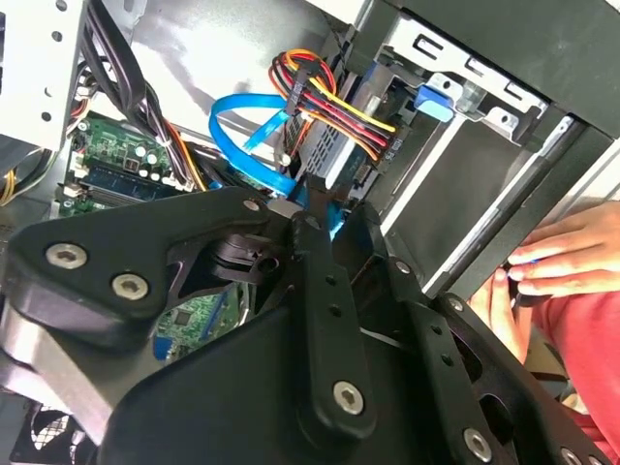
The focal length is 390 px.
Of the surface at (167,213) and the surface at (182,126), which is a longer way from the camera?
The surface at (182,126).
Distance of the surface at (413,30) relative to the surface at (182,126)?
Roughly 8.9 in.
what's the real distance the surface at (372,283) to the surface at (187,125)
Roughly 9.9 in.
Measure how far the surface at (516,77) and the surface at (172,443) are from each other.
Roughly 6.6 in.
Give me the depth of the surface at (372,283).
Roughly 4.7 in.
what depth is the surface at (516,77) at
Roughly 5.9 in.
